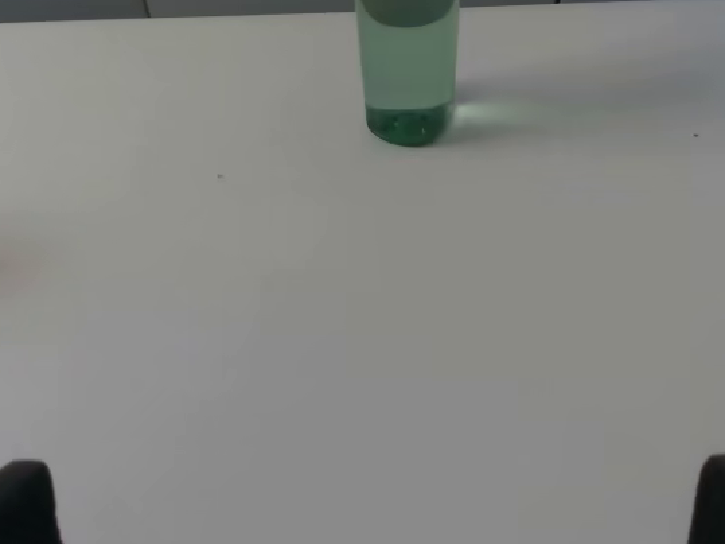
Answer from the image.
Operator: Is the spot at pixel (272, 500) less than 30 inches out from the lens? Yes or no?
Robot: yes
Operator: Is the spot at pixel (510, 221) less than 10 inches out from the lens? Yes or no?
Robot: no
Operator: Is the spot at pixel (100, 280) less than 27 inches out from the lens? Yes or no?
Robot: yes
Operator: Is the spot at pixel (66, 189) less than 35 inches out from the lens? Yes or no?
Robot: yes
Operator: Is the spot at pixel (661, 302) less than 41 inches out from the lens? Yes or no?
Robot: yes
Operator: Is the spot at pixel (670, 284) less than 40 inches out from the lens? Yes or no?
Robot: yes
